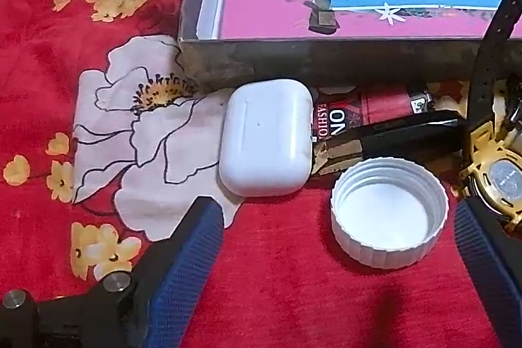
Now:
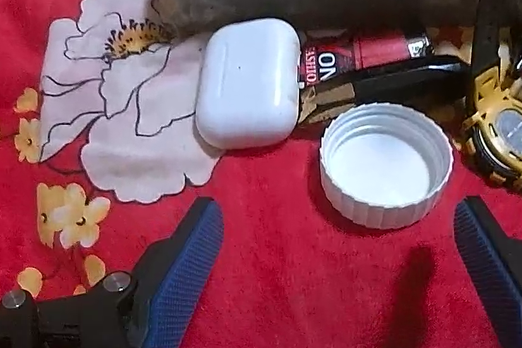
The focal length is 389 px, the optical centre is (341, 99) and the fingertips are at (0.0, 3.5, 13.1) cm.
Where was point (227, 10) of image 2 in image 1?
[246, 69]
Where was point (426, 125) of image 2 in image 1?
[425, 176]
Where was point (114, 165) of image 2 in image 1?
[145, 209]
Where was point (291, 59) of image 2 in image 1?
[304, 116]
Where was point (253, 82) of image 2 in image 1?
[270, 136]
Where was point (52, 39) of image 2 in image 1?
[83, 89]
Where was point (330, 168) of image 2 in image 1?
[339, 215]
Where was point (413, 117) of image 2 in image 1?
[414, 169]
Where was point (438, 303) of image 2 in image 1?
[435, 332]
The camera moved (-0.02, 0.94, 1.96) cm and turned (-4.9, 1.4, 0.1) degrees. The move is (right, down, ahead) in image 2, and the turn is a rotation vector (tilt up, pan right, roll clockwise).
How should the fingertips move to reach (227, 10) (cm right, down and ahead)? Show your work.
In image 1: (246, 69)
Lens distortion: too large to triangulate
Estimated depth: about 17.1 cm
Right of the camera: about -5.3 cm
Down from the camera: about -4.1 cm
Offset = (right, down, depth) - fingertips = (-5.3, -4.1, 17.1) - (0.0, 3.5, 13.1) = (-5.3, -7.6, 4.0) cm
Between the fingers? no
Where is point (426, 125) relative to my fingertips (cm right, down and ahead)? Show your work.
In image 1: (425, 176)
Lens distortion: too large to triangulate
Estimated depth: about 15.5 cm
Right of the camera = (x - centre x) * depth / focal length = (426 - 341) * 15.5 / 389 = 3.4 cm
Down from the camera = (y - centre y) * depth / focal length = (125 - 99) * 15.5 / 389 = 1.0 cm
Offset = (right, down, depth) - fingertips = (3.4, 1.0, 15.5) - (0.0, 3.5, 13.1) = (3.4, -2.5, 2.4) cm
Between the fingers? no
